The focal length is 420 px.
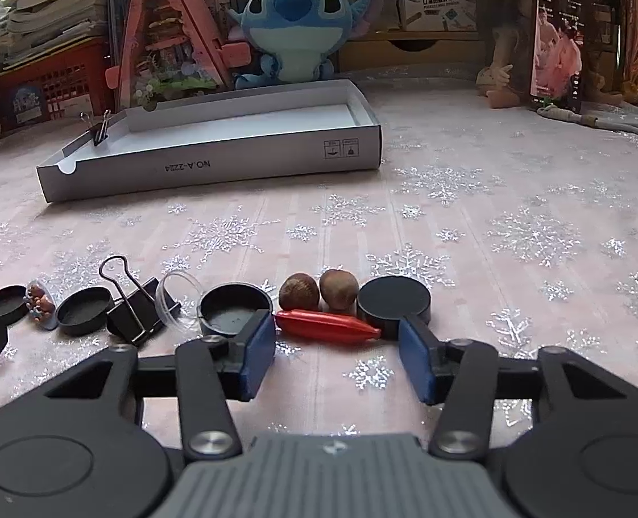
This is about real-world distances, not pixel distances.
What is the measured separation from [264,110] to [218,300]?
380mm

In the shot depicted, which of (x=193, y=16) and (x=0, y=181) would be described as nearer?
(x=0, y=181)

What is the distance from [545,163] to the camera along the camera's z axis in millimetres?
317

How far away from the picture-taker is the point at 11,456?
47 mm

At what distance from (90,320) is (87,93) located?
59.3 centimetres

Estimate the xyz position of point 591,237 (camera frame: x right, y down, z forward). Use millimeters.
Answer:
(166, -10, 221)

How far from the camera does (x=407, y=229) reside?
0.25m

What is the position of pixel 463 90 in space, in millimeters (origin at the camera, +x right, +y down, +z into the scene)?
(211, -245, 562)

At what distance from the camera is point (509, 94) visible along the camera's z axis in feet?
1.56

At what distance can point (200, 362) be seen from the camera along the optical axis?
3.47 inches

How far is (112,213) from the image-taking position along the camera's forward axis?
0.992 feet

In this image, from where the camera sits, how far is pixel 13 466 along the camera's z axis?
0.149 ft

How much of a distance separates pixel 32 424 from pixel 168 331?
0.446 ft

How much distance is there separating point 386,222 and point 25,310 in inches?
8.92

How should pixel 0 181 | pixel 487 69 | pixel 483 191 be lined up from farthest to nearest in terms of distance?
pixel 487 69, pixel 0 181, pixel 483 191

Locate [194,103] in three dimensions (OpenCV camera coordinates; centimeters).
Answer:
(-16.4, -19.9, 50.7)

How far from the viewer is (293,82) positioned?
0.52 metres

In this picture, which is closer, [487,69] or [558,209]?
[558,209]

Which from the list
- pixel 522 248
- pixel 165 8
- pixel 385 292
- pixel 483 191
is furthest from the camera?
pixel 165 8

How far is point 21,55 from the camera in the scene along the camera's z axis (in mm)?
544

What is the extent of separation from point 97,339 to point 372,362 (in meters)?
0.13

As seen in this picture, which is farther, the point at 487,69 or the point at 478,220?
the point at 487,69

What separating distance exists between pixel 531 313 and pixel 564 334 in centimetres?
2.0
